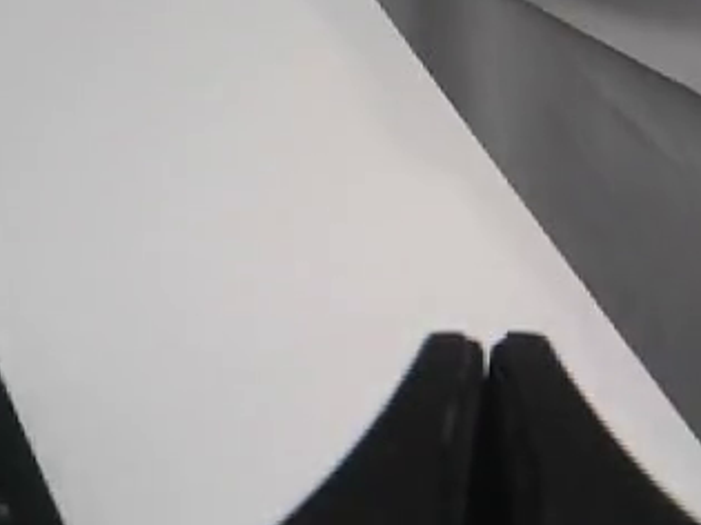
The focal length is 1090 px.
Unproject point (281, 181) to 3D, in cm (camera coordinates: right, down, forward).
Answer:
(-3.6, -4.2, 57.6)

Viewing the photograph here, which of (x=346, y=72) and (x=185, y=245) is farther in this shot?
(x=346, y=72)

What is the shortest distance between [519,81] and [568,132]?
3.13 inches

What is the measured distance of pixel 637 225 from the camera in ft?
3.600

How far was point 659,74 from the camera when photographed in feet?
3.347

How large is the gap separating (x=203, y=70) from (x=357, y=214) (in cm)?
12.0

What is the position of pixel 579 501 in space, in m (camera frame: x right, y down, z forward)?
(0.017, 0.017, 0.080)

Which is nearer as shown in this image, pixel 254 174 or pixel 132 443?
pixel 132 443

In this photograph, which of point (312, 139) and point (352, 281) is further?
point (312, 139)

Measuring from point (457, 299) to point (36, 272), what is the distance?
20.4 centimetres

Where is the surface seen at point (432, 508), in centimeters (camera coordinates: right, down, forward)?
(0.6, 1.8, 8.1)

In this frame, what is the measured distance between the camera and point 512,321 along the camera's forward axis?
0.572 meters

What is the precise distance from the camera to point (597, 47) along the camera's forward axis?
1.072 metres

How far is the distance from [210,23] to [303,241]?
0.161m

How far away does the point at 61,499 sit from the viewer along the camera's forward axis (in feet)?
1.405

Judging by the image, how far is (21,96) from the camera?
0.547 metres

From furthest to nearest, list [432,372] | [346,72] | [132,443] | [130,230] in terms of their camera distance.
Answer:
[346,72], [130,230], [132,443], [432,372]

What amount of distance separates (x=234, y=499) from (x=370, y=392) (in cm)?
8.6

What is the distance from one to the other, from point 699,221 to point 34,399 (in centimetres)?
75.3

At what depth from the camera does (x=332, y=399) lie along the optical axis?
0.499 m

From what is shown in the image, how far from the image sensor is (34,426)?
443 millimetres

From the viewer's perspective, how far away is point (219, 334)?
500mm

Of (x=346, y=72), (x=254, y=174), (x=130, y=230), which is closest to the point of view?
(x=130, y=230)
